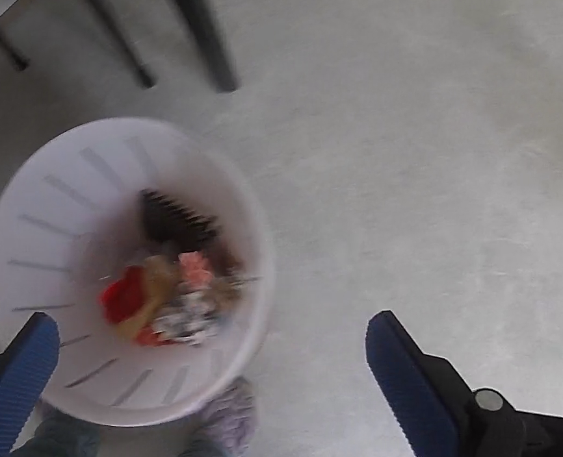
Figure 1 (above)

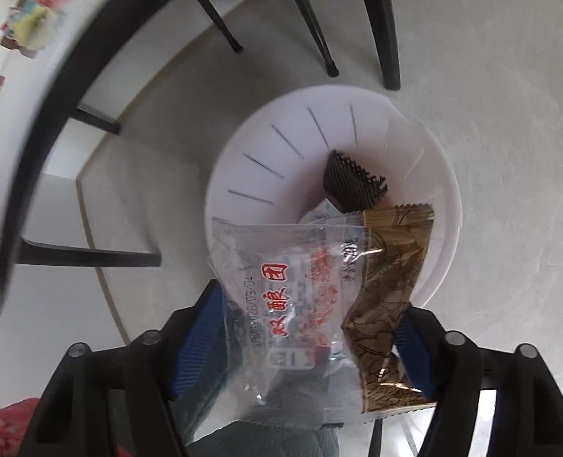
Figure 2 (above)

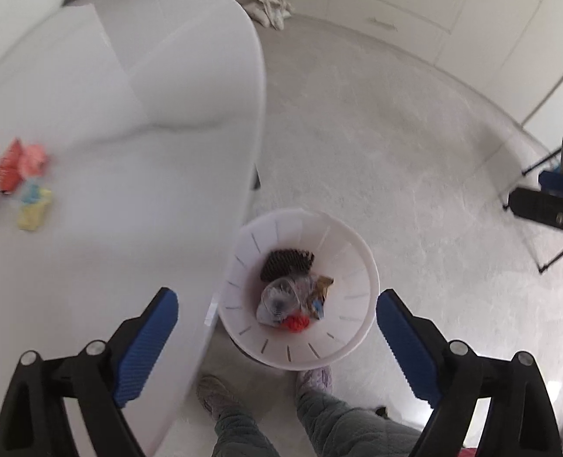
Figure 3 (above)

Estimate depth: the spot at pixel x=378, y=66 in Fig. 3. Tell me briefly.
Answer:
Looks like 130.8 centimeters.
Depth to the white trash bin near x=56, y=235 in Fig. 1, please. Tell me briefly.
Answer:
37.4 centimeters or so.
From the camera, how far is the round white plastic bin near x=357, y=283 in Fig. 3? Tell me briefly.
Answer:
Estimated at 45.3 centimeters.
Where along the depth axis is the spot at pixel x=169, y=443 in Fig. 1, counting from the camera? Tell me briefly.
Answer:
Estimated at 74.7 centimeters.
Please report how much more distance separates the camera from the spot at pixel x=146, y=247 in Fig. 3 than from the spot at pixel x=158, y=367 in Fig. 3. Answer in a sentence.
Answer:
The gap is 2.6 centimeters.
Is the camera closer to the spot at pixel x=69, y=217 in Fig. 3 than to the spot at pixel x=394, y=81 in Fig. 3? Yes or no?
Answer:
yes
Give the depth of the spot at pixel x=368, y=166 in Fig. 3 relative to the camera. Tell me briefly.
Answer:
Around 107.4 centimeters.
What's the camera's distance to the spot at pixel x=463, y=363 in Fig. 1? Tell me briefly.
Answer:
Depth: 78.2 centimeters.
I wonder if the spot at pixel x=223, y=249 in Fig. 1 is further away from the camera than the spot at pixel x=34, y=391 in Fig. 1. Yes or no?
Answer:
yes
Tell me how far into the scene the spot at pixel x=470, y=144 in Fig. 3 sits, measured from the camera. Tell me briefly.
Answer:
About 116.4 centimeters from the camera.
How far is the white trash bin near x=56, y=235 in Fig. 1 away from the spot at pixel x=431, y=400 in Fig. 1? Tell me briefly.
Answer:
Around 39.8 centimeters, point to point.
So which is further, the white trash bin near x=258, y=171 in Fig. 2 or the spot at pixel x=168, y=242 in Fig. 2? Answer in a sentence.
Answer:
The spot at pixel x=168, y=242 in Fig. 2 is further away.
